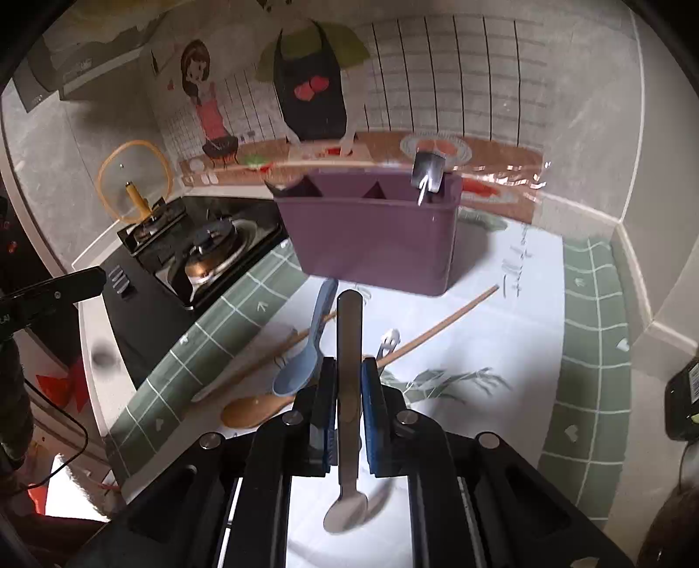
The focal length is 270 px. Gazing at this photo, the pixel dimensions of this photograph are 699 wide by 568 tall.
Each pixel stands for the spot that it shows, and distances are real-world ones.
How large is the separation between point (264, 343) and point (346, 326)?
0.617 ft

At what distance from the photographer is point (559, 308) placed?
0.226 metres

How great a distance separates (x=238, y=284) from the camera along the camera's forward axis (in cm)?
32.6

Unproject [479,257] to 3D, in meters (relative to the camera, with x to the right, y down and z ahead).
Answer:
(0.163, -0.049, 0.304)

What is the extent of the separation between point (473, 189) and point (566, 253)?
0.557ft

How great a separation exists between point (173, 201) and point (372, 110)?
59.8 centimetres

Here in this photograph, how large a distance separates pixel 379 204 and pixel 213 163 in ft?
2.490

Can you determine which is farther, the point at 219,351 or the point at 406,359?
the point at 219,351

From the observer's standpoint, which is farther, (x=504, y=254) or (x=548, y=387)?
(x=504, y=254)

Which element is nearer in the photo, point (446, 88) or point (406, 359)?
point (406, 359)

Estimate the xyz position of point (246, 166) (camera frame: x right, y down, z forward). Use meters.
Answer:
(-0.274, -0.349, 0.625)

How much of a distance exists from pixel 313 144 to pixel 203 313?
381 mm

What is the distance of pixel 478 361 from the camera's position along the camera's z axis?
0.700ft

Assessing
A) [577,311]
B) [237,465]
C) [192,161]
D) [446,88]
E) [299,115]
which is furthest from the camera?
[192,161]

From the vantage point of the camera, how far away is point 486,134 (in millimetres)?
290

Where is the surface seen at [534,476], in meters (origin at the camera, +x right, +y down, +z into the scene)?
(0.049, 0.047, 0.046)

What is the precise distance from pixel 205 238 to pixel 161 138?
0.874 metres

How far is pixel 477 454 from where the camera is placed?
0.204ft

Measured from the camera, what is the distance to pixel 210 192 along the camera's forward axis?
2.376ft

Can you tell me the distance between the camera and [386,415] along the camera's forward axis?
8.1 centimetres

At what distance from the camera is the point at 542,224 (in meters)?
0.312

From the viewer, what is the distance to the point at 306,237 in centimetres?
28.8

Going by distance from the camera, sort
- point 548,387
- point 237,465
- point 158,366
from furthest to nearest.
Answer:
1. point 158,366
2. point 548,387
3. point 237,465
